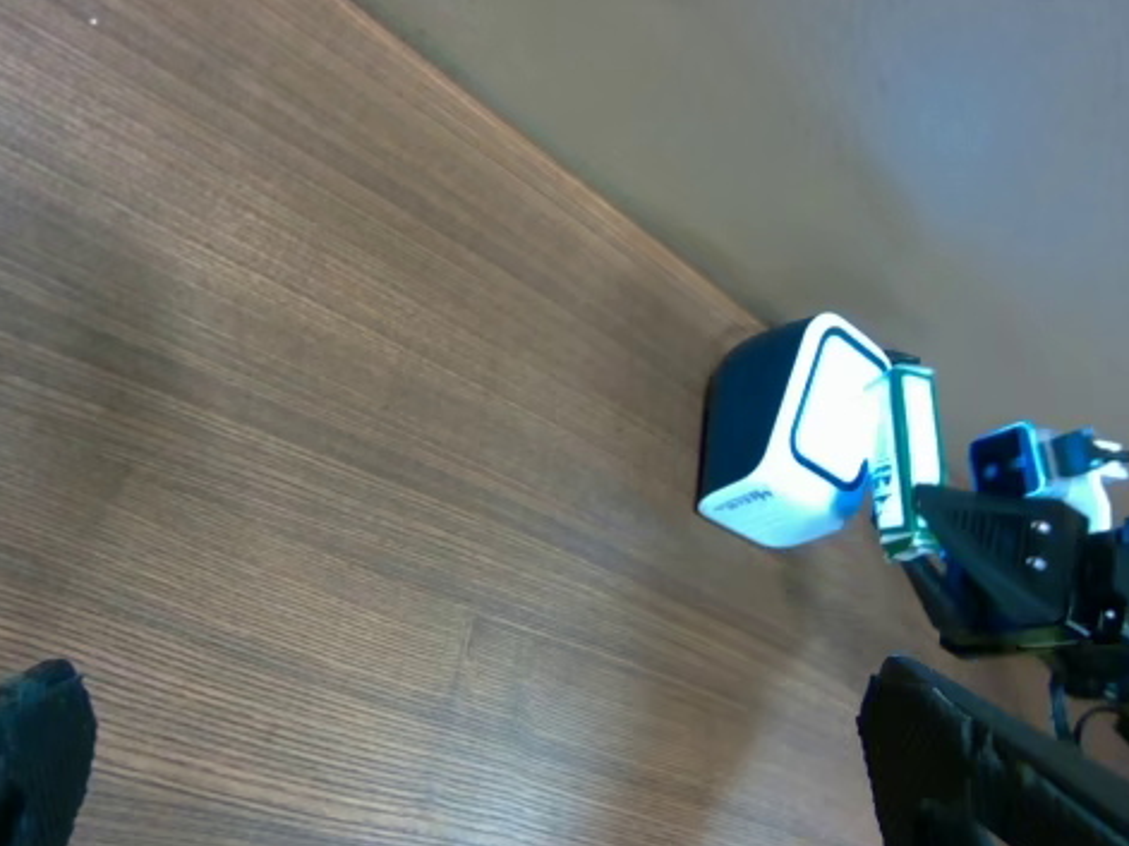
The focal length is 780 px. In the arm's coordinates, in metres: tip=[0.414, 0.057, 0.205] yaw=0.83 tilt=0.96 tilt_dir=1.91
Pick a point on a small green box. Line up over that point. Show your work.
Small green box: pixel (909, 444)
Going straight down, the gripper lands at: (117, 699)
Offset right in the picture ≈ 0.349 m
Offset up in the picture ≈ 0.132 m
Picture right, in the arm's axes = (cos(yaw), sin(yaw)) = (cos(0.83), sin(0.83)) = (0.675, 0.738)
Picture up, in the arm's axes = (-sin(yaw), cos(yaw)) = (-0.738, 0.675)
Move = offset right × picture right + offset up × picture up = 0.349 × (0.675, 0.738) + 0.132 × (-0.738, 0.675) = (0.138, 0.347) m
Target = tip + move = (0.414, 0.057) + (0.138, 0.347) = (0.552, 0.404) m
Distance to move = √(0.138² + 0.347²) = 0.373 m
Lined up already (within 0.02 m)? 0.373 ≥ 0.02, so no
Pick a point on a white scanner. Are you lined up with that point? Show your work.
White scanner: pixel (797, 437)
Going straight down, the gripper lands at: (117, 699)
Offset right in the picture ≈ 0.319 m
Offset up in the picture ≈ 0.143 m
Picture right, in the arm's axes = (cos(yaw), sin(yaw)) = (cos(0.83), sin(0.83)) = (0.675, 0.738)
Picture up, in the arm's axes = (-sin(yaw), cos(yaw)) = (-0.738, 0.675)
Move = offset right × picture right + offset up × picture up = 0.319 × (0.675, 0.738) + 0.143 × (-0.738, 0.675) = (0.110, 0.332) m
Target = tip + move = (0.414, 0.057) + (0.110, 0.332) = (0.524, 0.389) m
Distance to move = √(0.110² + 0.332²) = 0.350 m
Lined up (within 0.02 m)? 0.350 ≥ 0.02, so no
